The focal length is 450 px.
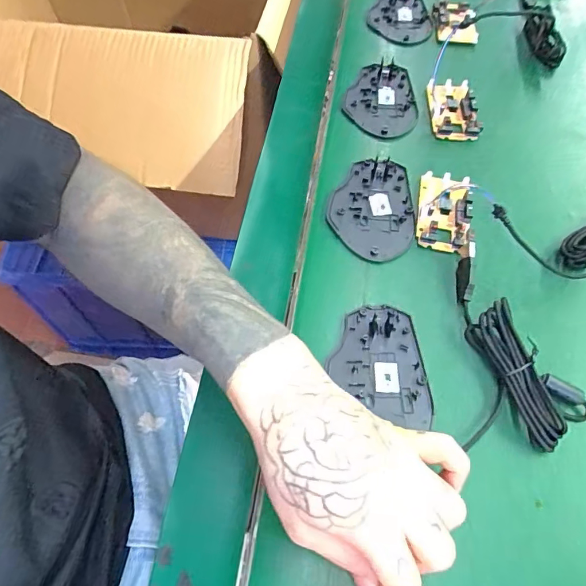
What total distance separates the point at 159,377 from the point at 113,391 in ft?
0.18

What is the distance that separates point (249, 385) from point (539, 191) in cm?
33.9

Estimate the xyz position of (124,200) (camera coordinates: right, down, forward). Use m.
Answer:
(-0.108, -0.059, 0.287)

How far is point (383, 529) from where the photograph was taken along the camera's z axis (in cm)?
21.4

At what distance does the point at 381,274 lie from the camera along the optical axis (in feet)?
1.20

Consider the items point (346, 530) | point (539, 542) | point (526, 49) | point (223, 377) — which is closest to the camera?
point (346, 530)

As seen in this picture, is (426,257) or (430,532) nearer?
(430,532)

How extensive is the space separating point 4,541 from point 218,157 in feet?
1.32

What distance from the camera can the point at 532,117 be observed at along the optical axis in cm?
49.0

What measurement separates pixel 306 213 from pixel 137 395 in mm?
247

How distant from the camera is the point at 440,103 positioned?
1.504 feet

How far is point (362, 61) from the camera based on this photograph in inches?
19.53

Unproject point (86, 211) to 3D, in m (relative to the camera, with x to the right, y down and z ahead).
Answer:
(-0.128, -0.051, 0.279)

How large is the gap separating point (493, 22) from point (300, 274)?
1.285ft

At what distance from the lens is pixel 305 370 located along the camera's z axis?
247 mm

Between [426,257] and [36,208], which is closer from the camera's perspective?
[36,208]

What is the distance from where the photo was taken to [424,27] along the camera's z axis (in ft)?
1.79

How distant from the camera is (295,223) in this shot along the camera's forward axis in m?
0.40

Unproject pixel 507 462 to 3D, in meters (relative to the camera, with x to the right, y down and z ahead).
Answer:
(0.140, 0.111, 0.294)

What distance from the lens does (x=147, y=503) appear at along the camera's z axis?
368mm

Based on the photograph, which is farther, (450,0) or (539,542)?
(450,0)

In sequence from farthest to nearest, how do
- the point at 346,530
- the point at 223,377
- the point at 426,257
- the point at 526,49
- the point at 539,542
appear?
the point at 526,49 > the point at 426,257 > the point at 539,542 > the point at 223,377 > the point at 346,530

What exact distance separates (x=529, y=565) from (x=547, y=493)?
0.151 ft
